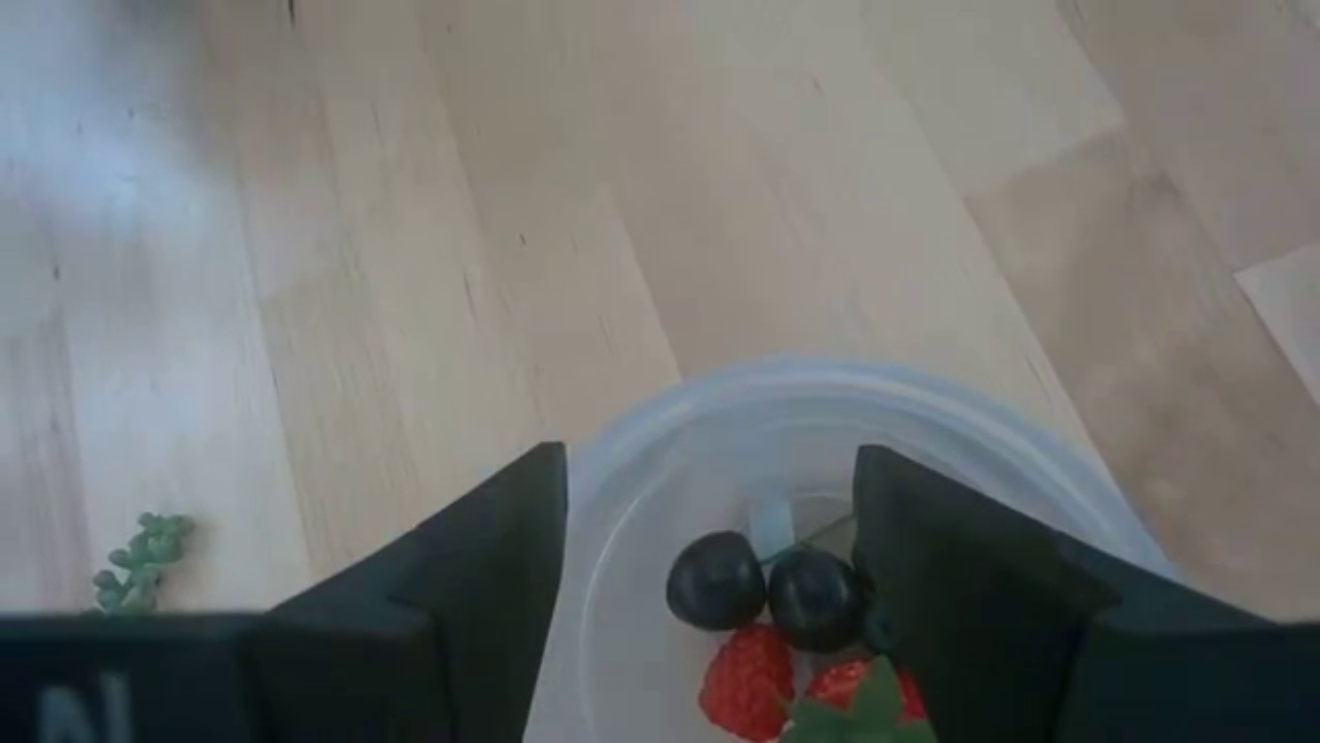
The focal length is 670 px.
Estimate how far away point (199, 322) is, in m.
0.258
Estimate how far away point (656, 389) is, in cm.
20.1
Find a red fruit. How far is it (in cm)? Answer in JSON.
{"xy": [832, 688], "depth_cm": 15.3}
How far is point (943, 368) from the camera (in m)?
0.180
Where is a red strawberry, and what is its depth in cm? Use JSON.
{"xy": [745, 698], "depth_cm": 15.7}
